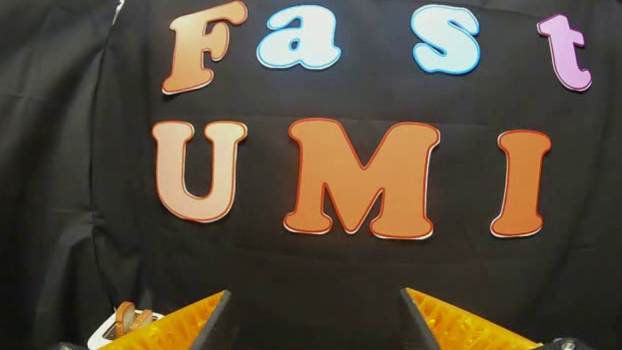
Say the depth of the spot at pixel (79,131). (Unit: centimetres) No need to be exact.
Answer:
I'd say 83 cm.
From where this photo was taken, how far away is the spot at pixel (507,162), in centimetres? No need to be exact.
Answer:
Around 67 cm.
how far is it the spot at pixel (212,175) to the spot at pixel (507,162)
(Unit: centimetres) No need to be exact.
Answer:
About 73 cm apart.
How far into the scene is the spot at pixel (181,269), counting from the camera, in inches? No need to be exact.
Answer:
About 33 in from the camera.
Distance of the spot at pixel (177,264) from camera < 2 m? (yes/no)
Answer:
Yes
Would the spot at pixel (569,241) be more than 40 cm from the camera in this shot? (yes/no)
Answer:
Yes
